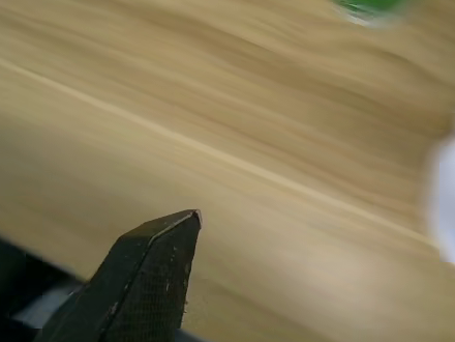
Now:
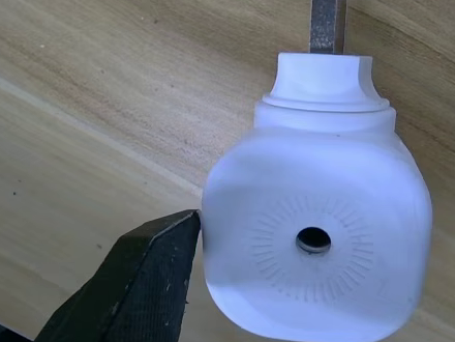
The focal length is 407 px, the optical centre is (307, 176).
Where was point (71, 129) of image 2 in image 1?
[336, 202]
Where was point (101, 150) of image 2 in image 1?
[356, 215]
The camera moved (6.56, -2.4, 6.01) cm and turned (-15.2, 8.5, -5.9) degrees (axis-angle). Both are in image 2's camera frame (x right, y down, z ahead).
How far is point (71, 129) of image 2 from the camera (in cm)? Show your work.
Match in image 1: (336, 202)
Lens distortion: small
With the camera's turn undone = (336, 202) rotated by (15.2, -8.5, 5.9) degrees = (278, 93)
Disparity in x = 278 - 71 = 207 px
Pixels from centre = 278 - 307 = -29 px
Depth = (focal length * move right - pixels from centre * move ahead) / disparity = (407 * 6.56 - (-29) * 6.01) / 207 = (2669.92 - (-174.29)) / 207 = 2844.21 / 207 = 13.7 cm
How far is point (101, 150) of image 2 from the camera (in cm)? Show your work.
Match in image 1: (356, 215)
Lens distortion: small
With the camera's turn undone = (356, 215) rotated by (15.2, -8.5, 5.9) degrees = (297, 108)
Disparity in x = 297 - 101 = 196 px
Pixels from centre = 297 - 307 = -10 px
Depth = (focal length * move right - pixels from centre * move ahead) / disparity = (407 * 6.56 - (-10) * 6.01) / 196 = (2669.92 - (-60.1)) / 196 = 2730.02 / 196 = 13.9 cm
